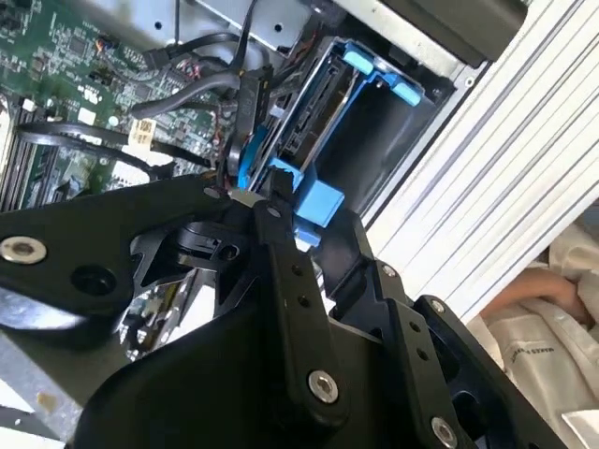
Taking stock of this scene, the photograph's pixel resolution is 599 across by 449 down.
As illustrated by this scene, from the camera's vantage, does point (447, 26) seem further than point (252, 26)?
No

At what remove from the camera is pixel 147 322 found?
1.299ft

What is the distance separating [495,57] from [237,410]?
0.20m

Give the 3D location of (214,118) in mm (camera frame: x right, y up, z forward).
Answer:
(-76, 96, 336)

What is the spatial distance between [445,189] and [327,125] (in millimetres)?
235

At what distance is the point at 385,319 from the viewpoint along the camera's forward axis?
96mm

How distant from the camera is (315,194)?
0.23 m

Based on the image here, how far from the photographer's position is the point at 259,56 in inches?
12.86

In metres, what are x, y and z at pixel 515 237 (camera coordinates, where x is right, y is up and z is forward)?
(0.258, -0.016, 0.437)

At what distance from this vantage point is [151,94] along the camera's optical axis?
324 millimetres

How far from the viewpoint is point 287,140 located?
218mm

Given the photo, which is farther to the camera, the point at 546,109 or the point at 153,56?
the point at 546,109

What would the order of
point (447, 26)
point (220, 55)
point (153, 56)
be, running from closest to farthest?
point (447, 26) → point (153, 56) → point (220, 55)

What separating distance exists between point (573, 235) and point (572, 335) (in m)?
0.26

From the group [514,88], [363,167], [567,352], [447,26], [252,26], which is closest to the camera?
[447,26]

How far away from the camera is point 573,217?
0.43 meters

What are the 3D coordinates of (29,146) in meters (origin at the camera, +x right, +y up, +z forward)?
(-0.241, 0.069, 0.328)

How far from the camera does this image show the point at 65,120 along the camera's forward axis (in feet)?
1.08

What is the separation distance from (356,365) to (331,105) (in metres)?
0.16

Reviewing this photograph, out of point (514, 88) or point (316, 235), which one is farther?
point (514, 88)

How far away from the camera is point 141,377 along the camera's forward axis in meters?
0.06

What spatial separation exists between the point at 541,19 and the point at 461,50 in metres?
0.22

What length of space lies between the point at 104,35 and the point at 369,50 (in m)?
0.23
